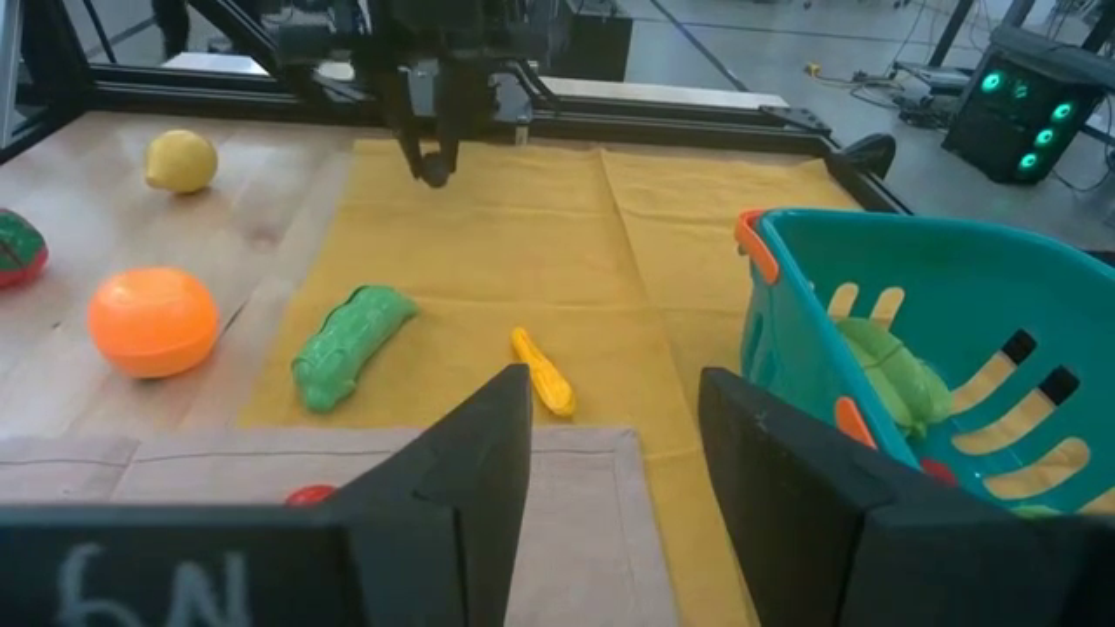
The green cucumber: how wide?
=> about 0.030m
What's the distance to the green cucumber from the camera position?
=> about 0.284m
